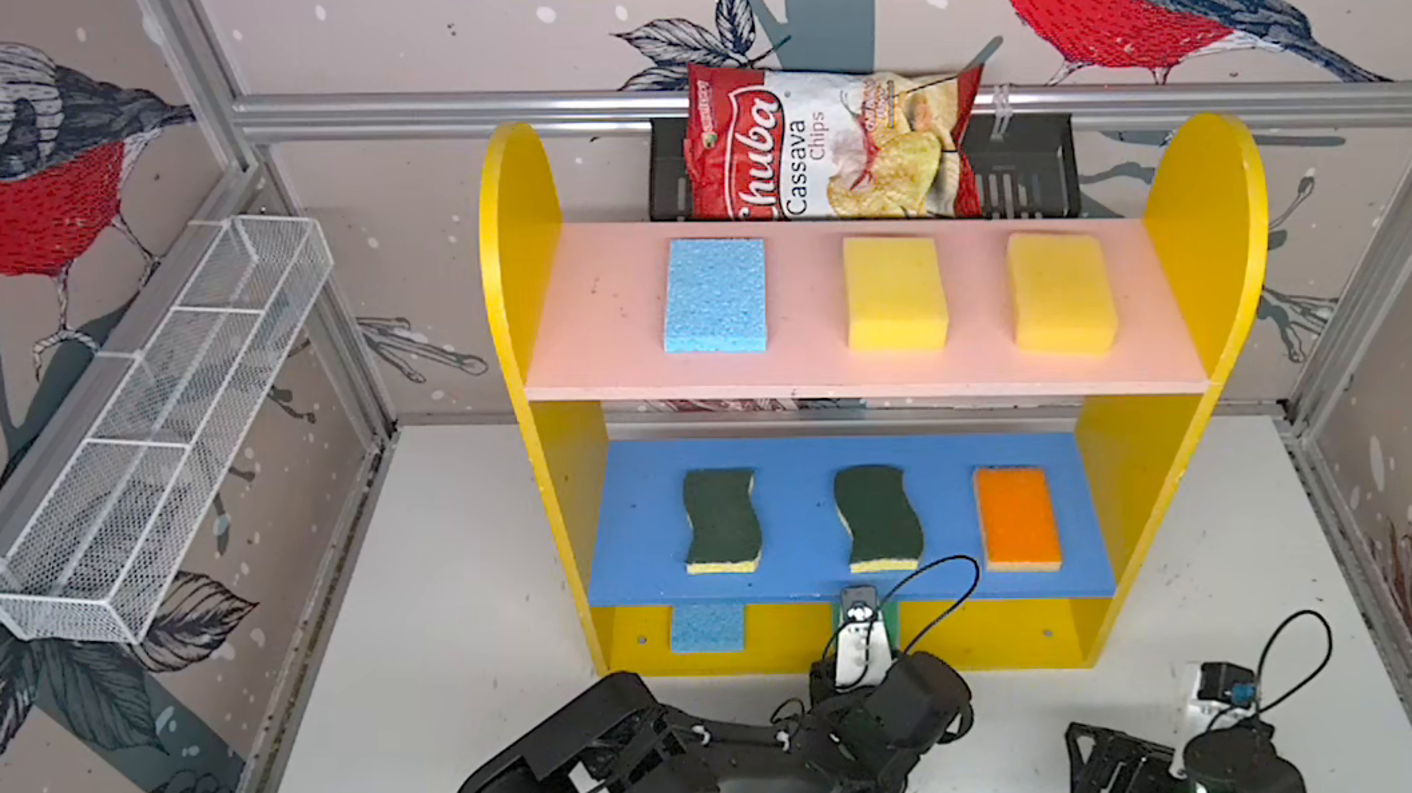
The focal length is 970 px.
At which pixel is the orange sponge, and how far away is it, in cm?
(1018, 510), 93.3 cm
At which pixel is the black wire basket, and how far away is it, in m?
(1023, 155), 0.956 m
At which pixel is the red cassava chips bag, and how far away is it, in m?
(763, 144), 0.889 m
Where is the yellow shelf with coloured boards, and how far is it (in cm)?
(726, 430), 126.1 cm
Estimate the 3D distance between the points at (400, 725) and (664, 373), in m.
0.509
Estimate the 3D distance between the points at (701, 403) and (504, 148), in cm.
63.3
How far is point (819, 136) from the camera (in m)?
0.882
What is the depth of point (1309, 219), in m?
1.067
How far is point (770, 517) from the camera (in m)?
0.940
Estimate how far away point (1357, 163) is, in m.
1.014
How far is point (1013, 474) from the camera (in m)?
0.960
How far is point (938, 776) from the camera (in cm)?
93.4
